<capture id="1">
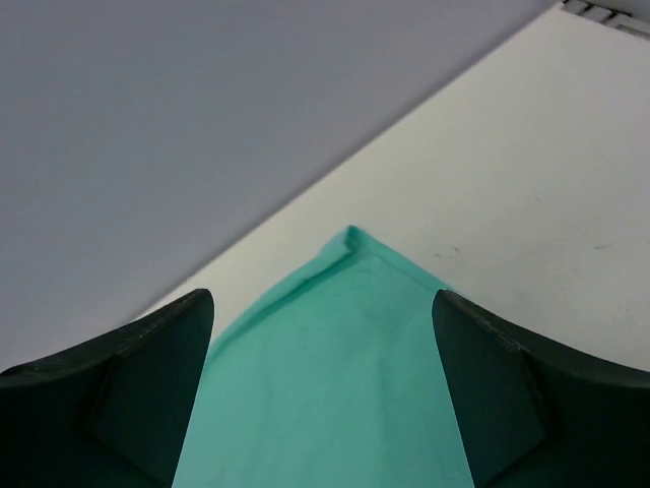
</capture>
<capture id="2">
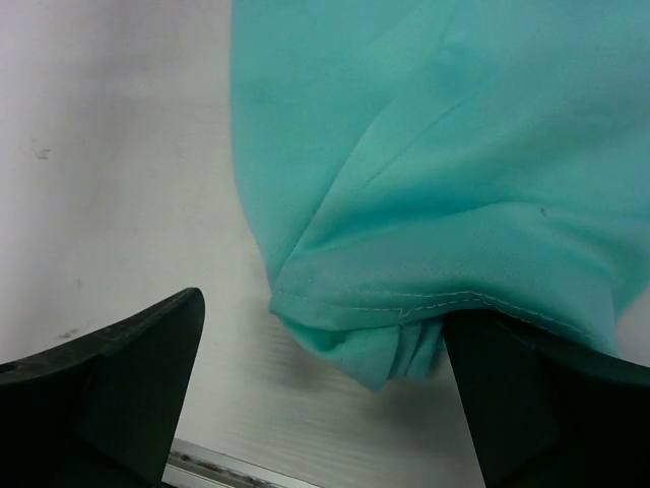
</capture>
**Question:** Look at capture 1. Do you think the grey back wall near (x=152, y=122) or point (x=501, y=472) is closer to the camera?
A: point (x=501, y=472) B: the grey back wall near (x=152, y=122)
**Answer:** A

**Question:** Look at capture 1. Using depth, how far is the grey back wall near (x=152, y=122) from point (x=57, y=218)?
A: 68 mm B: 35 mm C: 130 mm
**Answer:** C

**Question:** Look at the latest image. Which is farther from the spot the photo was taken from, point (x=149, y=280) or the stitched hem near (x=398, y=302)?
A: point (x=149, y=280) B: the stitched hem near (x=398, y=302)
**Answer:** A

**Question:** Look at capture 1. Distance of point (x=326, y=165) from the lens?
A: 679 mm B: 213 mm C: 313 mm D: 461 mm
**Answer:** D

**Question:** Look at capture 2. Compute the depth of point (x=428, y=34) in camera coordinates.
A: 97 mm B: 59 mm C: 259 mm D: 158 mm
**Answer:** D

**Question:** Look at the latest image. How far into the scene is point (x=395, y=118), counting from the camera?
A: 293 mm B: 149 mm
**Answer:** B

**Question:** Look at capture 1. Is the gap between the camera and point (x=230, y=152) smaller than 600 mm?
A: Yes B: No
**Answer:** A

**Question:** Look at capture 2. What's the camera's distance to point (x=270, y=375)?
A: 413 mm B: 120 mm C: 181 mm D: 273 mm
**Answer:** C

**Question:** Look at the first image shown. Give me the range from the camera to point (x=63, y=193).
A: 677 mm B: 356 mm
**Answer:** B

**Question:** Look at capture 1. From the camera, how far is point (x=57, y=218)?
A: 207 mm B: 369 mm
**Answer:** B

